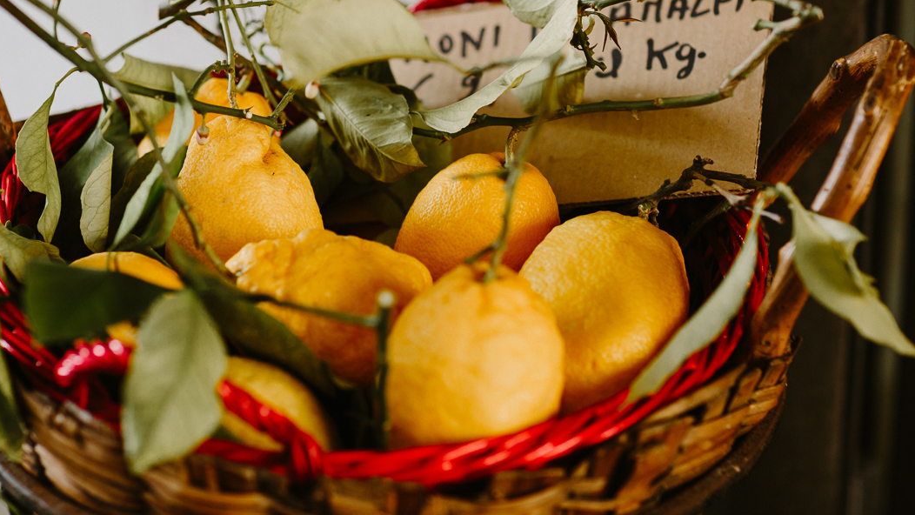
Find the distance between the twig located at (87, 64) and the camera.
52.3 centimeters
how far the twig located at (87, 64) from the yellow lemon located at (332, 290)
18.2 centimeters
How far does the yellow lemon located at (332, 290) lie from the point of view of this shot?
48.1 centimeters
